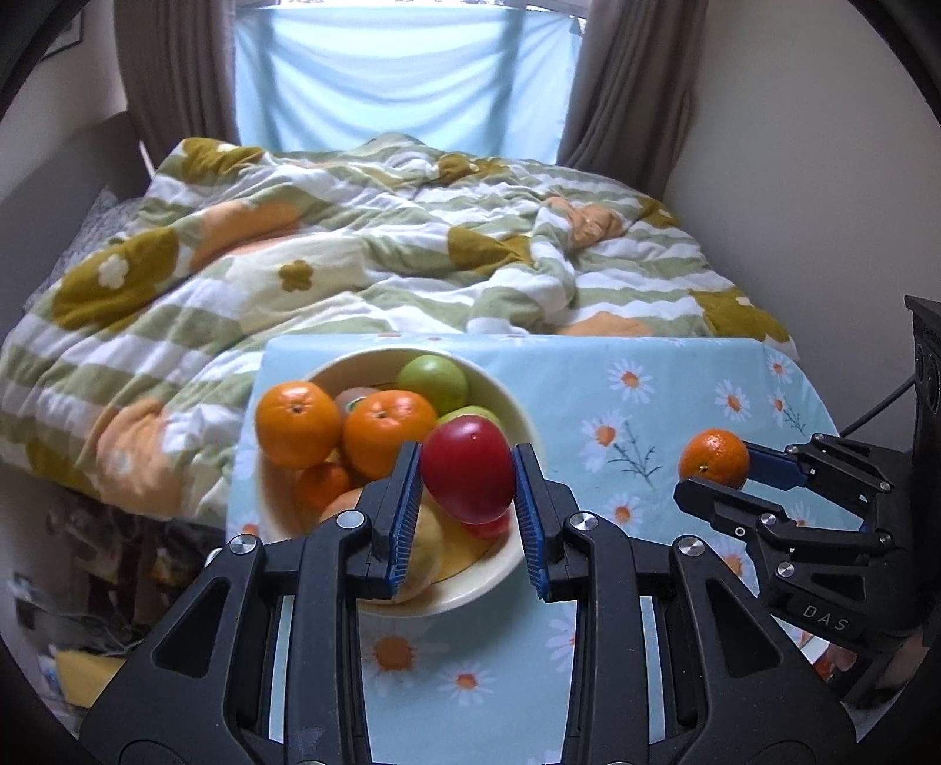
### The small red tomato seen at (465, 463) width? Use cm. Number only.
2.8

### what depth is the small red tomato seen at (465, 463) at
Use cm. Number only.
10.4

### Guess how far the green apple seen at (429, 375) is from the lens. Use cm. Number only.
25.4

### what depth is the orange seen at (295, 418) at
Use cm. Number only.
19.8

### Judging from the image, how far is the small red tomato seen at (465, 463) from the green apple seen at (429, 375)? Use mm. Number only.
153

